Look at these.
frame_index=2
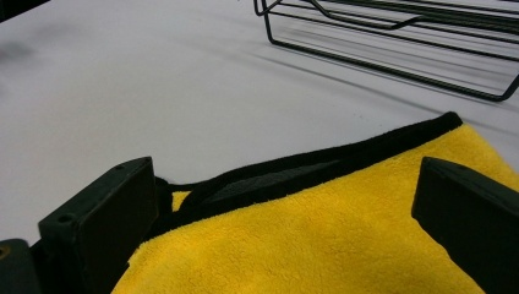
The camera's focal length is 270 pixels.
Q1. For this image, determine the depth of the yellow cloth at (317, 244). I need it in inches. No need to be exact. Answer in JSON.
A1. {"result_in": 5}

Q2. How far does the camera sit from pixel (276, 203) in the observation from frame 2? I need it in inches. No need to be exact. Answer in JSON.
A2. {"result_in": 6}

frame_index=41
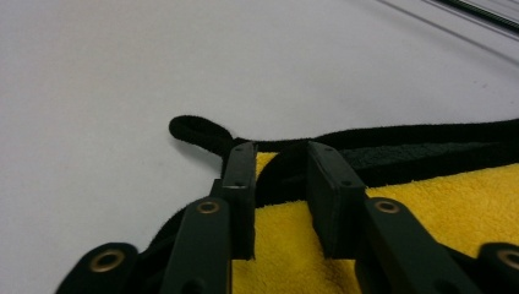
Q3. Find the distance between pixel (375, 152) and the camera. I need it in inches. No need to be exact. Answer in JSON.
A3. {"result_in": 4}

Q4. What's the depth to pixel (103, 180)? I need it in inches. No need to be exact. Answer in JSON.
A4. {"result_in": 5}

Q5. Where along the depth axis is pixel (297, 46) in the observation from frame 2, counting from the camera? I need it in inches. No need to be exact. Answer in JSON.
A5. {"result_in": 10}

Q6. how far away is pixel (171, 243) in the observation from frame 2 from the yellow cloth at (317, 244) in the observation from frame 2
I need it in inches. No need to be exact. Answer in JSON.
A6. {"result_in": 3}

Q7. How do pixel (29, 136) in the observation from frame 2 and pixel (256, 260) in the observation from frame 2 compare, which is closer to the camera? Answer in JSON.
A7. {"result": "pixel (256, 260) in the observation from frame 2"}

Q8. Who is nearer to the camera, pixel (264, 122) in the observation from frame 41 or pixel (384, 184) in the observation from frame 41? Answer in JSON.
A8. {"result": "pixel (384, 184) in the observation from frame 41"}

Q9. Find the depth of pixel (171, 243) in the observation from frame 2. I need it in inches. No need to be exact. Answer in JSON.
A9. {"result_in": 6}

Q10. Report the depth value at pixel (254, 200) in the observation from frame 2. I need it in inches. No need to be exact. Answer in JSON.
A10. {"result_in": 6}

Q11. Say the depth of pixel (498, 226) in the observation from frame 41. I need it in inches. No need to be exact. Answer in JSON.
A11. {"result_in": 4}

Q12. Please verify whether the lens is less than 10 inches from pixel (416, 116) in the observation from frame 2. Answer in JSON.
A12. {"result": true}

